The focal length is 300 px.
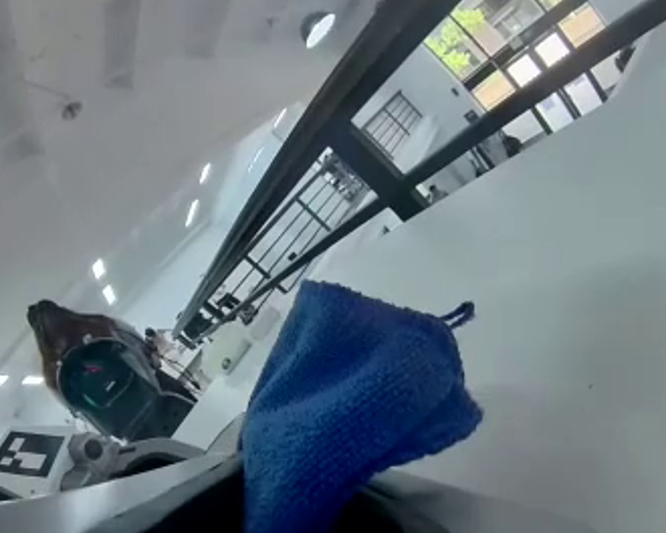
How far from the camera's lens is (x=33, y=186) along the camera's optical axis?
229.6 centimetres

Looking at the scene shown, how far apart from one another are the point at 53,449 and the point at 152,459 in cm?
8.4

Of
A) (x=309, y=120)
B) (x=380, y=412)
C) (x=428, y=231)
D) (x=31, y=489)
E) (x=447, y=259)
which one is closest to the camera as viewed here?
(x=380, y=412)

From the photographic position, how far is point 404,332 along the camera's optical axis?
0.091 m

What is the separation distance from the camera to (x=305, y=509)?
6.1 cm

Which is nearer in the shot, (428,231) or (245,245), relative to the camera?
(428,231)

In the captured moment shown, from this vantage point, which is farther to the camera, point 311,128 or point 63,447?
point 311,128

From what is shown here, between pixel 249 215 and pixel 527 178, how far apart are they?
731mm

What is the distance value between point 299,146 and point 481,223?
0.440 m

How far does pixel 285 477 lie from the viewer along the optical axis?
6.5 cm

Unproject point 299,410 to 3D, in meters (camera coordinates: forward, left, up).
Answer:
(0.081, 0.009, -0.041)

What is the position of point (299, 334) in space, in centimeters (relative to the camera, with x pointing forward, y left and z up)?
(10.2, 1.1, -2.3)

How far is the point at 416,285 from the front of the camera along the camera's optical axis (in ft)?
1.118

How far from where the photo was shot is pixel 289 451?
0.231ft

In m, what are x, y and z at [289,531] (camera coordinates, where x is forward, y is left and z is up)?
(0.059, 0.008, -0.066)

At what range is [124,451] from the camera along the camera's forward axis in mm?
196

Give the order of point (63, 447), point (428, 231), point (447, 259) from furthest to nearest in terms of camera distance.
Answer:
point (428, 231)
point (447, 259)
point (63, 447)

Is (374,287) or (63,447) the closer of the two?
(63,447)

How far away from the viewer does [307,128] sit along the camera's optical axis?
606 mm

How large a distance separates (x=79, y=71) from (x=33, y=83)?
558mm

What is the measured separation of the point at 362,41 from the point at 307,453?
56.1 centimetres

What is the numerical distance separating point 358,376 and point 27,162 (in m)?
3.934

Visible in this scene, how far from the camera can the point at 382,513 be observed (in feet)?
0.210
